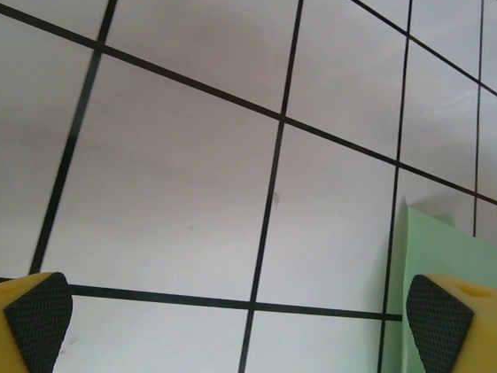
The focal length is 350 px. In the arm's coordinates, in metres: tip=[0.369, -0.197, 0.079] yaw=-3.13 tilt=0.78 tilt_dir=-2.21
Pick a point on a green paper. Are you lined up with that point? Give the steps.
Green paper: at (439, 249)
Going straight down, the gripper lands at: (155, 259)
Error right in the picture: about 0.212 m
Error up in the picture: about -0.007 m, ignoring height (the point only appears above the landing spot because of the viewpoint)
Picture right, in the arm's axes = (cos(yaw), sin(yaw)) = (cos(-3.13), sin(-3.13)) = (-1.000, -0.012)
Picture up, in the arm's axes = (-sin(yaw), cos(yaw)) = (0.012, -1.000)
Move = error right * picture right + error up * picture up = 0.212 * (-1.000, -0.012) + (-0.007) * (0.012, -1.000) = (-0.212, 0.004) m
Goal = tip + move = (0.369, -0.197) + (-0.212, 0.004) = (0.157, -0.193) m
Length of the move = sqrt((-0.212)^2 + 0.004^2) = 0.212 m
Lined up (within 0.02 m)? 0.212 >= 0.02, so no
